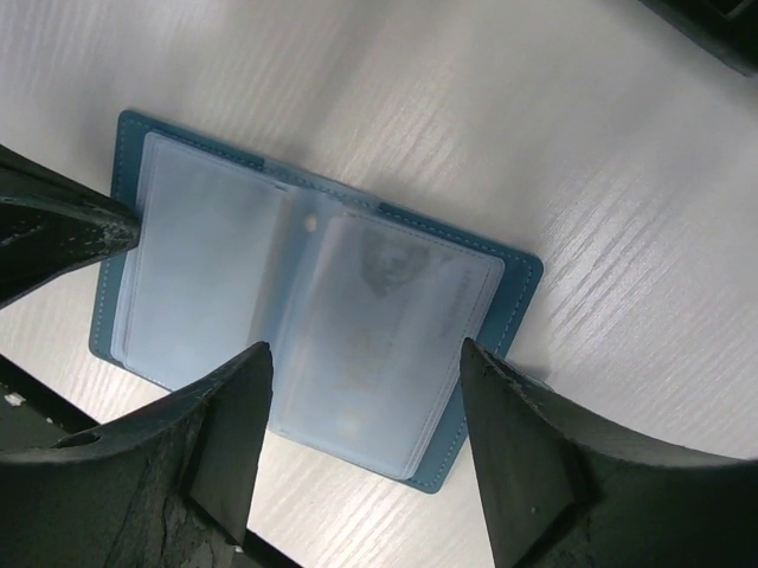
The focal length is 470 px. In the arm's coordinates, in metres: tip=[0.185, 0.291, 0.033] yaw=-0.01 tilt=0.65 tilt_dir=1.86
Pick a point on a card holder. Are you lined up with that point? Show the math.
Card holder: pixel (364, 292)
Going straight down, the gripper lands at: (379, 330)
Offset right in the picture ≈ -0.005 m
Offset up in the picture ≈ 0.014 m
Picture right, in the arm's axes = (cos(yaw), sin(yaw)) = (cos(-0.01), sin(-0.01)) = (1.000, -0.010)
Picture up, in the arm's axes = (-sin(yaw), cos(yaw)) = (0.010, 1.000)
Move = offset right × picture right + offset up × picture up = -0.005 × (1.000, -0.010) + 0.014 × (0.010, 1.000) = (-0.005, 0.014) m
Goal = tip + move = (0.185, 0.291) + (-0.005, 0.014) = (0.180, 0.305) m
Length of the move = √((-0.005)² + 0.014²) = 0.015 m
Lined up (within 0.02 m)? 0.015 < 0.02, so yes
